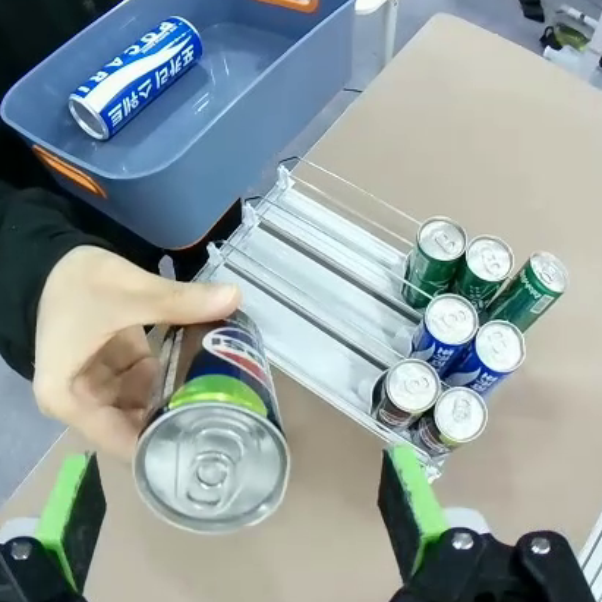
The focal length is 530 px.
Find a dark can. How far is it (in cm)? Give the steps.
Location: (407, 390)
Edges: (386, 372), (422, 413)
Apparent size = √((422 - 386)² + (413 - 372)²) = 55 px
Real size ≈ 5.1 cm
Distance from the camera = focal length × real size / apparent size = 530 × 5.1 / 55 = 49.1 cm
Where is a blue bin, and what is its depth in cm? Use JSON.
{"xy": [192, 153], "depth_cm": 33.2}
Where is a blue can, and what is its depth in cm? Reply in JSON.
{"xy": [495, 353], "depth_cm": 45.2}
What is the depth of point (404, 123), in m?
0.748
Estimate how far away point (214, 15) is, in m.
0.507
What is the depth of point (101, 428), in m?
0.253
